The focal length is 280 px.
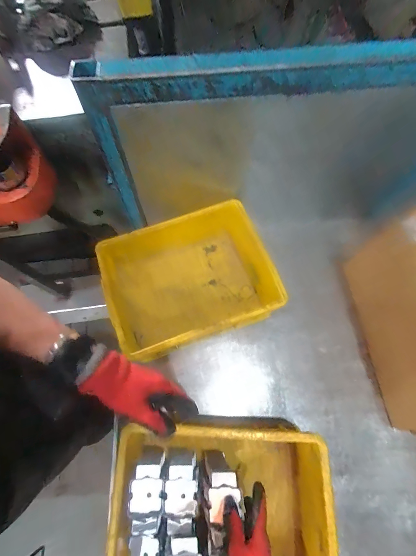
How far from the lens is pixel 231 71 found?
1.268 feet

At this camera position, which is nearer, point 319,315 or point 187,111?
point 187,111

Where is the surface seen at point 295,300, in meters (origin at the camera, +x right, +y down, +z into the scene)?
(0.209, 0.056, 0.686)

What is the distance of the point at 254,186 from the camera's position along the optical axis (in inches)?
25.26

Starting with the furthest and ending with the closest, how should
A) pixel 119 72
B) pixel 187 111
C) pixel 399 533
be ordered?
pixel 399 533 > pixel 187 111 > pixel 119 72

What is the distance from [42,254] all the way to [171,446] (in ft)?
3.307

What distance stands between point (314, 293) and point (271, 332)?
143 millimetres

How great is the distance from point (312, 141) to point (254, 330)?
0.401 meters

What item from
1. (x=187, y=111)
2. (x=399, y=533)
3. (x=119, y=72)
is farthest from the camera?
(x=399, y=533)

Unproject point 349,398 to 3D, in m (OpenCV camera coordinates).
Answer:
(0.297, 0.255, 0.607)

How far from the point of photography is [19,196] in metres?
0.513

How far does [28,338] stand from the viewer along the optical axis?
1.009ft

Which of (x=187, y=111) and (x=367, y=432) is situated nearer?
(x=187, y=111)

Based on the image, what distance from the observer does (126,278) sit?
63.1 centimetres

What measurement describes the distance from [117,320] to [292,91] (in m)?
0.480

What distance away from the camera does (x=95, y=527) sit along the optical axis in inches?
40.88

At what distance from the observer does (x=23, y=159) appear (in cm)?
50.1

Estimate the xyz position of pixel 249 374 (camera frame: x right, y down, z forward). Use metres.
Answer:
(0.090, 0.215, 0.621)

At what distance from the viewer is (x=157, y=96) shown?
395mm

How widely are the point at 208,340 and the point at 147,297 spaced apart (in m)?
0.174

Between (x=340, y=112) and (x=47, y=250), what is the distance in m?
1.137

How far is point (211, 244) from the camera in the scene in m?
0.708

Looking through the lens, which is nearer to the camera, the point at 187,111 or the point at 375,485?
the point at 187,111
